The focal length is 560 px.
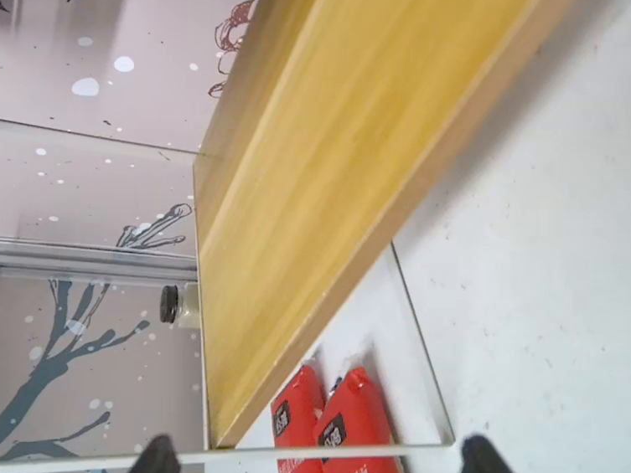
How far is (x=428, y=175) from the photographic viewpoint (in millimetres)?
179

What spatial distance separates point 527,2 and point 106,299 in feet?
3.051

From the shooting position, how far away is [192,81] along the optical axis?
70.2cm

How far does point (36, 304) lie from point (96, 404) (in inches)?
6.91

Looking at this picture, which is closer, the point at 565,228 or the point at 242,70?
the point at 565,228

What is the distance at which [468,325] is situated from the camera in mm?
383

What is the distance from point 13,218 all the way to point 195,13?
454 mm

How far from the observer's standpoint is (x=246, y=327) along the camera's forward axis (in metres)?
0.295

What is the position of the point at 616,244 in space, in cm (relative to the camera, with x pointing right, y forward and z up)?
(15.2, 28.9, -0.2)

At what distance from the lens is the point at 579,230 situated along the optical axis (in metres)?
0.309

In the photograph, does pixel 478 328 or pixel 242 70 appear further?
pixel 478 328

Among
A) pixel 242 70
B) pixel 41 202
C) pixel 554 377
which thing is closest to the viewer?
pixel 554 377

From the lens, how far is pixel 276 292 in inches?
10.41

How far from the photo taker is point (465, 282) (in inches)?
15.33

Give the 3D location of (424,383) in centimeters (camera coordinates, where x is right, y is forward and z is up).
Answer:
(7.7, 42.1, -9.3)

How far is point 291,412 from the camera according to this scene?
54.6 cm

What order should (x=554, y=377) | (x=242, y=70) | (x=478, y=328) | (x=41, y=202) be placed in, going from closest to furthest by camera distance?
(x=554, y=377) → (x=242, y=70) → (x=478, y=328) → (x=41, y=202)

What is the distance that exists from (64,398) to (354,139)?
80.6 cm

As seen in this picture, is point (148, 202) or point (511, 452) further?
point (148, 202)

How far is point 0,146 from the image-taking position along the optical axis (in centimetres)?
74.6

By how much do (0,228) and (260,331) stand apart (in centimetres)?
75.8

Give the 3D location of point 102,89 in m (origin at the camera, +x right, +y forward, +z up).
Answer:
(-0.267, 0.693, 0.176)

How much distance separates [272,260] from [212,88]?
493mm
